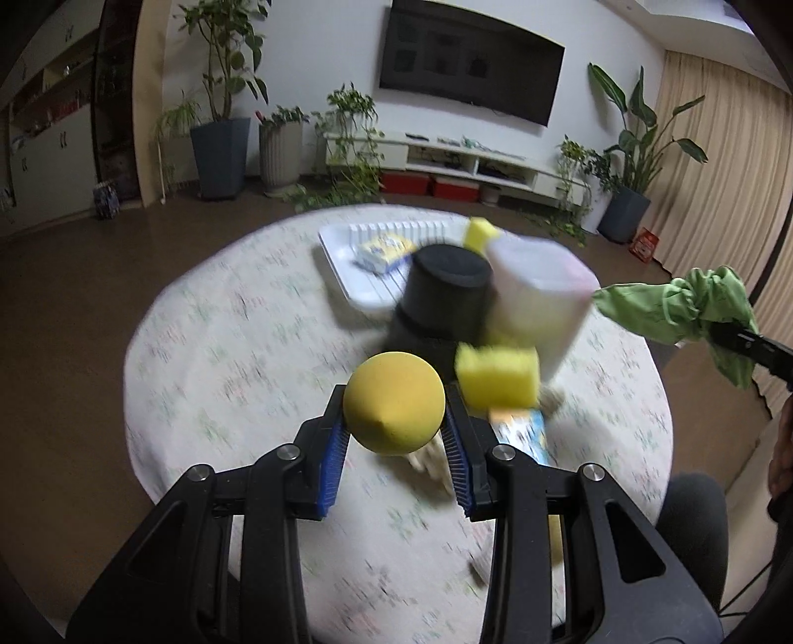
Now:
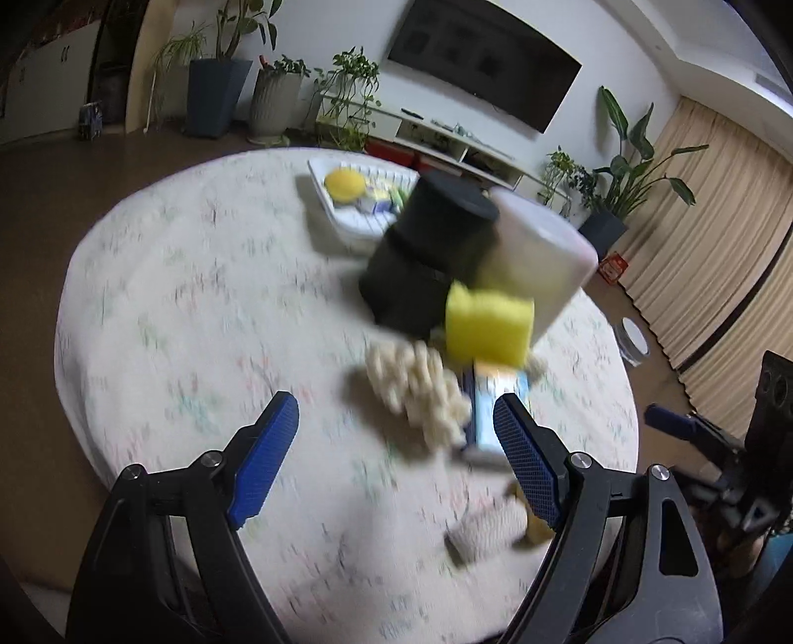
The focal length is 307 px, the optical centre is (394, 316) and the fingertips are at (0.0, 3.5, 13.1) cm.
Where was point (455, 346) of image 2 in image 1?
[470, 398]
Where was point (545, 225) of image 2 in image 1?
[538, 271]
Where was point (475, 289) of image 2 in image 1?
[479, 346]
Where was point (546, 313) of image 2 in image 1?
[556, 347]
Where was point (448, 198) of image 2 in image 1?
[438, 277]
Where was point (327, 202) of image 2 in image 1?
[341, 280]
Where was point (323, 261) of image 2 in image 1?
[347, 336]
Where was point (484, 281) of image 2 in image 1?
[490, 334]
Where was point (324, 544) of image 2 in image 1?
[368, 575]
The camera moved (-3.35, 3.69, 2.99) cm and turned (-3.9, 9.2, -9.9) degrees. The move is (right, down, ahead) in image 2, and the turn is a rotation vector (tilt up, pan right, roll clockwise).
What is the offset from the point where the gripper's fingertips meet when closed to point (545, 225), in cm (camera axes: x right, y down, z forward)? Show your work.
Same point in image 1: (538, 271)
Lens distortion: too large to triangulate
Depth by eye ~ 21.8 cm
Right of the camera ~ 12.2 cm
Down from the camera ~ -7.4 cm
From the fingertips = (right, down, depth) - fingertips = (12.2, -7.4, 21.8) - (0.0, 3.5, 13.1) = (12.2, -10.9, 8.7) cm
Between the fingers? no
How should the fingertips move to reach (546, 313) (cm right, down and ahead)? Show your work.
Same point in image 1: (556, 347)
Lens distortion: significant, but it mostly cancels in the depth
Corrected for the turn = (556, 347) rotated by (3.9, -9.2, 9.9) degrees = (492, 346)
Shift in x = 492 - 546 = -54 px
Pixels from centre = 492 - 394 = 98 px
Depth = (focal length * move right - pixels from centre * move ahead) / shift = (307 * (-3.35) - 98 * 2.99) / (-54) = (-1028.45 - 293.02) / (-54) = -1321.47 / (-54) = 24.5 cm
Right of the camera ~ 13.4 cm
Down from the camera ~ -0.3 cm
From the fingertips = (right, down, depth) - fingertips = (13.4, -0.3, 24.5) - (0.0, 3.5, 13.1) = (13.4, -3.8, 11.4) cm
Between the fingers? no
